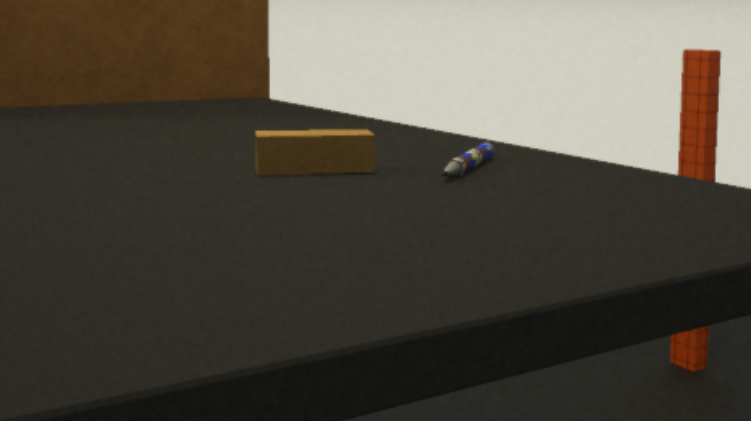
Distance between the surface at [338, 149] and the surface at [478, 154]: 5.0 in
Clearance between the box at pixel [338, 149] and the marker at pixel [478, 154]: 2.4 in
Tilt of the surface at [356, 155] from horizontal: 90 degrees
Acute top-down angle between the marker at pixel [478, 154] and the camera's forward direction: 20 degrees
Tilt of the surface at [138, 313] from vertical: 90 degrees
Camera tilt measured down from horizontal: 12 degrees
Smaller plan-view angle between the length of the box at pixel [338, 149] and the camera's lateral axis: 10 degrees
